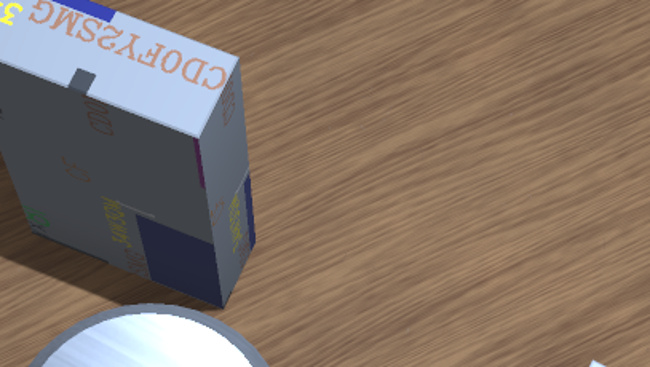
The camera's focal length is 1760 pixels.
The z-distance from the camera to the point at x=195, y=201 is 70.1 cm.
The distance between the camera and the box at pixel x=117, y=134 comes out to 67.3 cm.
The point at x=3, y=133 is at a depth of 72.1 cm.
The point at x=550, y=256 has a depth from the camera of 81.9 cm.
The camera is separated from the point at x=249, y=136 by 84.4 cm.
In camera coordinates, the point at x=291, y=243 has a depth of 82.1 cm.
